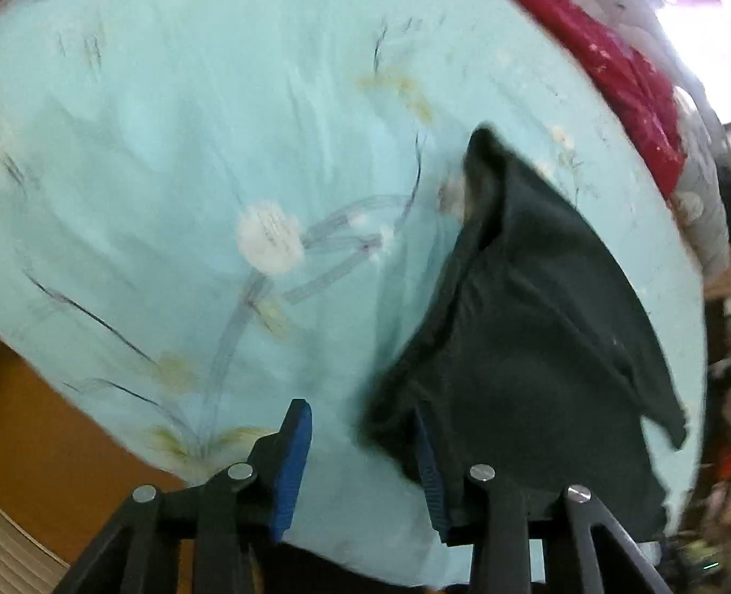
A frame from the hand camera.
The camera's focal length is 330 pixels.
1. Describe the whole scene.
A dark garment lies on a light blue cloth with a floral pattern, with black gripper fingers reaching in from the bottom edge. Something shiny and red and something pale grey are at the upper right. A brown surface shows at the lower left.
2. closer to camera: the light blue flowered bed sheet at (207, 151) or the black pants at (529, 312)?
the light blue flowered bed sheet
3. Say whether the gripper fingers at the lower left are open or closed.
The two pairs of gripper fingers are spread apart, with a gap between them.
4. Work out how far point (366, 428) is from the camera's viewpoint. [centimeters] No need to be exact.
15 cm
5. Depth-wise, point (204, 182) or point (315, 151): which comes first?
point (204, 182)
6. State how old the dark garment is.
The photo doesn't show the garment's age, so I can't tell.
